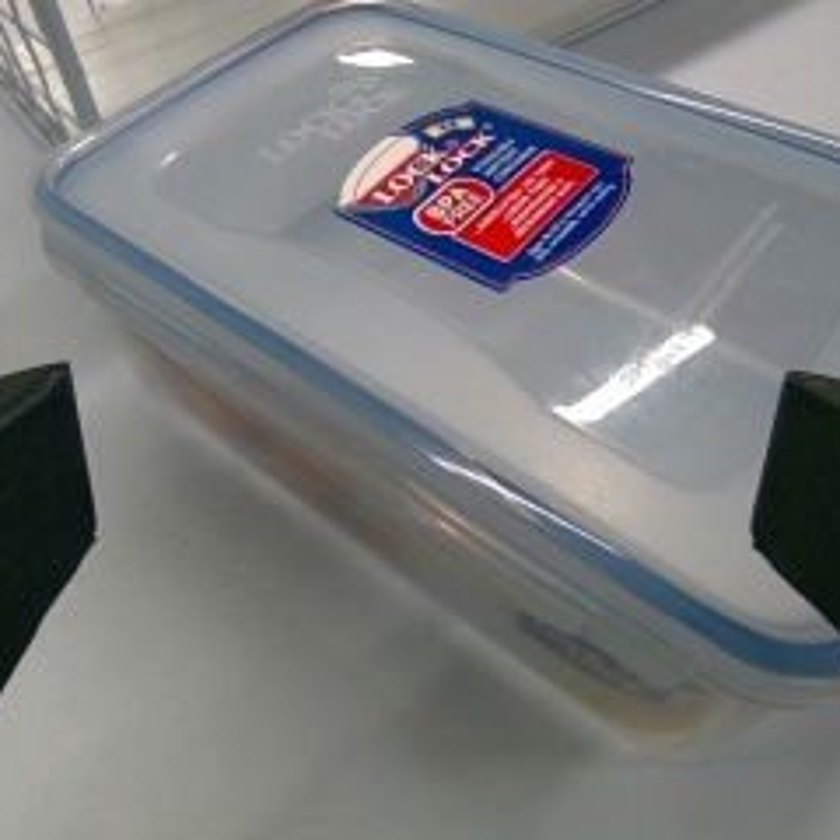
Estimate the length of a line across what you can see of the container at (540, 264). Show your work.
Real size ≈ 13.2 cm
Edge pixels: (382, 547), (668, 86)
Apparent size = sqrt((668 - 382)^2 + (547 - 86)^2) = 543 px
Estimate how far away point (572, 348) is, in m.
0.14
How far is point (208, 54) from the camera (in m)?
0.31
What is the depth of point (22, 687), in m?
0.17
